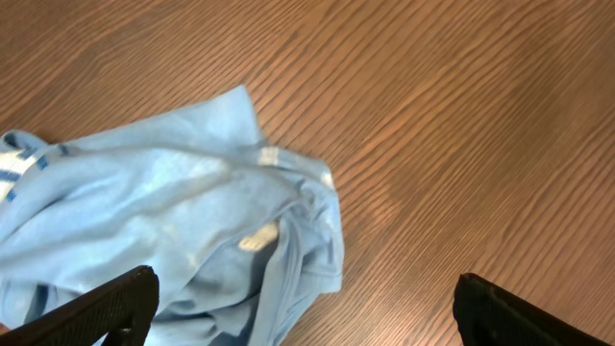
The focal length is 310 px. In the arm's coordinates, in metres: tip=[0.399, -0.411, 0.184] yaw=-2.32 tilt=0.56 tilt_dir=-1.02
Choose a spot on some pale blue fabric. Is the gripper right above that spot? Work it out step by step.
Pale blue fabric: at (150, 193)
Going straight down, the gripper lands at: (275, 231)
Error right in the image ≈ -0.093 m
Error up in the image ≈ 0.028 m
Image right, in the arm's axes = (cos(yaw), sin(yaw)) = (cos(-2.32), sin(-2.32)) = (-0.681, -0.732)
Image up, in the arm's axes = (-sin(yaw), cos(yaw)) = (0.732, -0.681)
Move = error right · image right + error up · image up = -0.093 · (-0.681, -0.732) + 0.028 · (0.732, -0.681) = (0.084, 0.049) m
New position = tip + move = (0.399, -0.411) + (0.084, 0.049) = (0.483, -0.362) m
Distance to move = √(0.084² + 0.049²) = 0.097 m
Lined up (within 0.02 m)? 0.097 ≥ 0.02, so no
